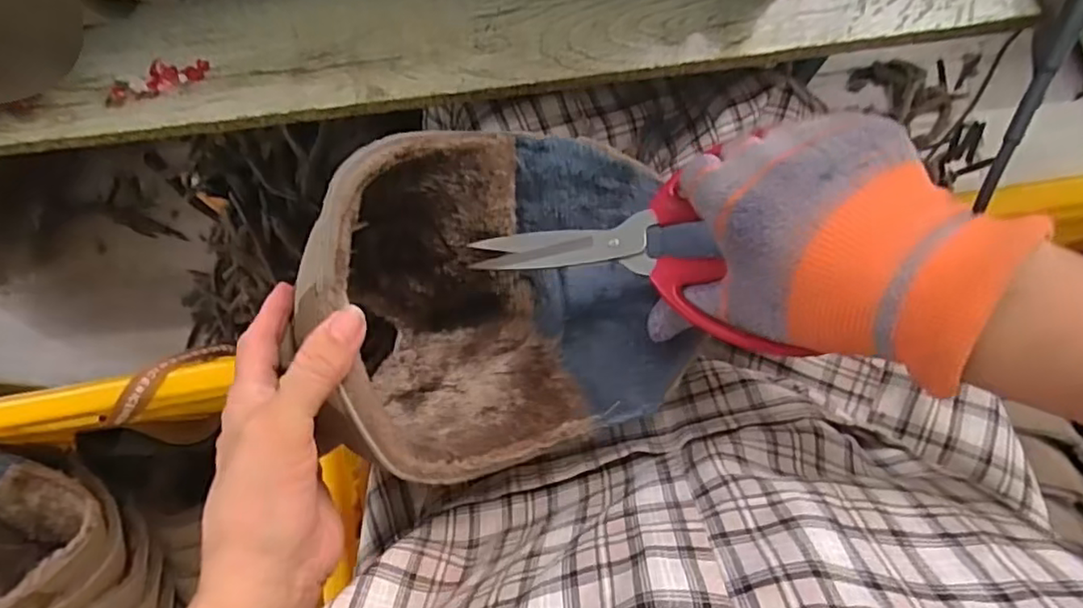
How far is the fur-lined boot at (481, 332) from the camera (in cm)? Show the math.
Edge pixels: (291, 332), (699, 334)
Physical size ≈ 20.9 cm
Size in the image = √((699 - 291)² + (334 - 332)²) = 408 px
Focal length ≈ 640 px
Distance from the camera = focal length · physical size / size in the image = 640 · 20.9 / 408 = 32.8 cm
